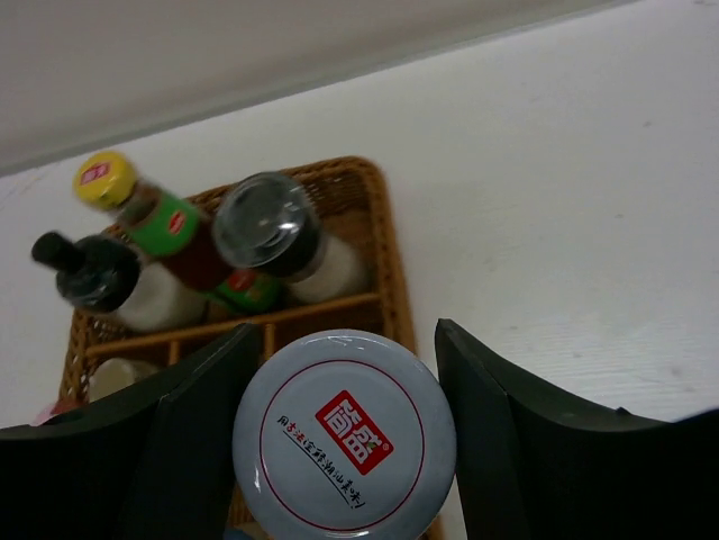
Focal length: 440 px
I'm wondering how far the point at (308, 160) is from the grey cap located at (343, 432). about 38.4 centimeters
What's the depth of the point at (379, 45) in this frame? about 48.5 centimeters
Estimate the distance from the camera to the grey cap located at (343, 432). about 10.7 centimeters
